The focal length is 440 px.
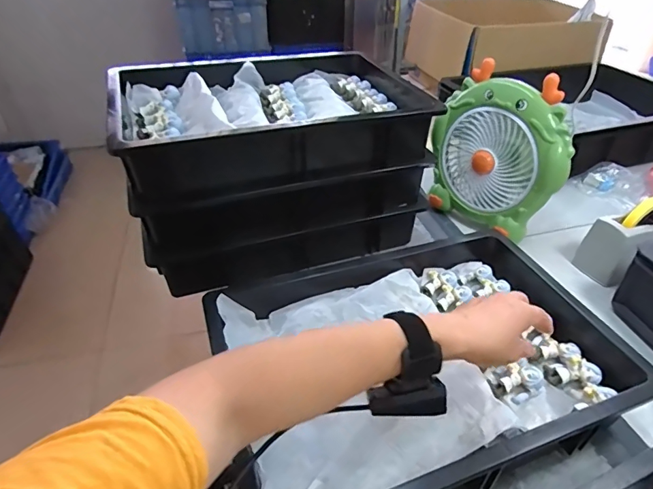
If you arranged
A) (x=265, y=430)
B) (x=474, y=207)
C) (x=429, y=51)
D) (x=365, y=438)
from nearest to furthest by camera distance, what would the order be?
1. (x=265, y=430)
2. (x=365, y=438)
3. (x=474, y=207)
4. (x=429, y=51)

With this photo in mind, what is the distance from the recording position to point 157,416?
0.276 m

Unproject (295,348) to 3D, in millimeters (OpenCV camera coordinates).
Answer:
(-23, 81, 339)

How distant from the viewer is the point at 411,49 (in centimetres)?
169.5

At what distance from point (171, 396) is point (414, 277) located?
403 mm

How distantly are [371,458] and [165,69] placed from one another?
81.2 centimetres

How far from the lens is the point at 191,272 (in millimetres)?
679

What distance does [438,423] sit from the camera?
45.6 centimetres

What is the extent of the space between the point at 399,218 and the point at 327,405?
1.493 feet

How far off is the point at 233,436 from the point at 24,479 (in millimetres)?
137

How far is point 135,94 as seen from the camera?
2.804ft

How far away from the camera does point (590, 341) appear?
1.810 feet

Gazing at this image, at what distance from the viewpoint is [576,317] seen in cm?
57.9

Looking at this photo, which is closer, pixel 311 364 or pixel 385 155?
pixel 311 364

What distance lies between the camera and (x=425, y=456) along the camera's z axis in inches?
17.23

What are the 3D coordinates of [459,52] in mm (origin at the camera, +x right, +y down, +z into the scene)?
(493, -708, 1597)

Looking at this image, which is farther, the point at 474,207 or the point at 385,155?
the point at 474,207

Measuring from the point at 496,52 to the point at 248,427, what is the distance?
1316 millimetres

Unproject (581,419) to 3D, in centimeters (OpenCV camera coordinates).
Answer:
(25.2, 17.3, 41.3)

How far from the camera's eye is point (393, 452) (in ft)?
1.444

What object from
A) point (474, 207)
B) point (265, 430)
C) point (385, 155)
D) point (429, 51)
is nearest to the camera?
point (265, 430)

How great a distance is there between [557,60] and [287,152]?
1117 millimetres

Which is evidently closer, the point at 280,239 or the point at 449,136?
the point at 280,239
